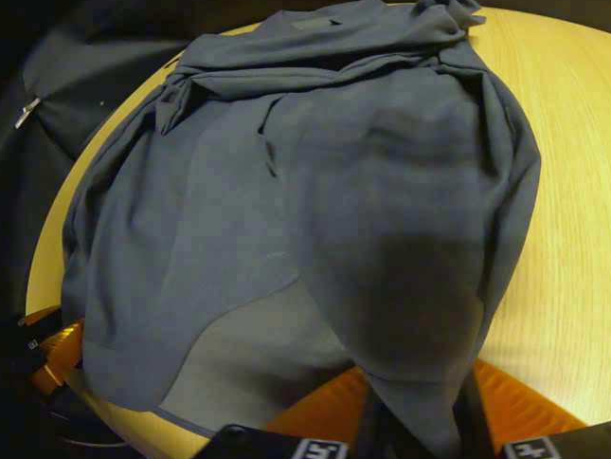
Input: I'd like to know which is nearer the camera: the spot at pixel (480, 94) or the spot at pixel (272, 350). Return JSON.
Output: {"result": "spot at pixel (272, 350)"}
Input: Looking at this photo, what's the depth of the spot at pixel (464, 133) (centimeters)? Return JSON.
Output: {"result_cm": 17.1}
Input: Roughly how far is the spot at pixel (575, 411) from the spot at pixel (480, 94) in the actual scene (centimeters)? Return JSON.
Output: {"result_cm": 24.9}
